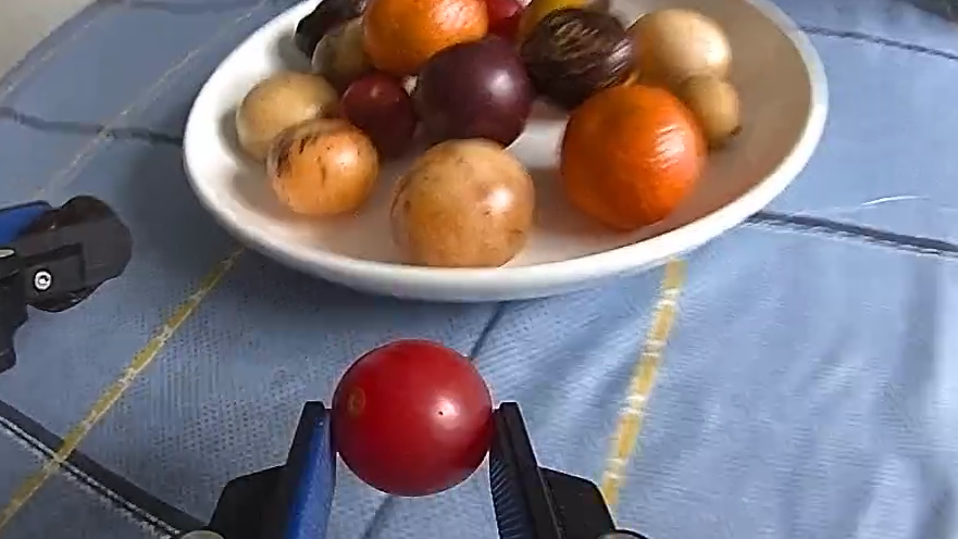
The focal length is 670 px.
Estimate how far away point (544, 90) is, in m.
0.220
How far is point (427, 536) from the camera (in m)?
0.159
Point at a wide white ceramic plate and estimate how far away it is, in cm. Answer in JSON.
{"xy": [781, 166], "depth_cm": 17.7}
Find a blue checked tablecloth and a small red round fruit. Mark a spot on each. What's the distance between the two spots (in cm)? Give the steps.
Blue checked tablecloth: pixel (900, 384), depth ≈ 15.6 cm
Small red round fruit: pixel (413, 416), depth ≈ 11.5 cm
Gap in the image plane ≈ 14.3 cm
Depth gap = 15.6 − 11.5 = 4.1 cm
Straight-line distance = √(gap in the image plane² + depth gap²) = √(14.3² + 4.1²) = 14.9 cm
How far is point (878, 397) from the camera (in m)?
0.155
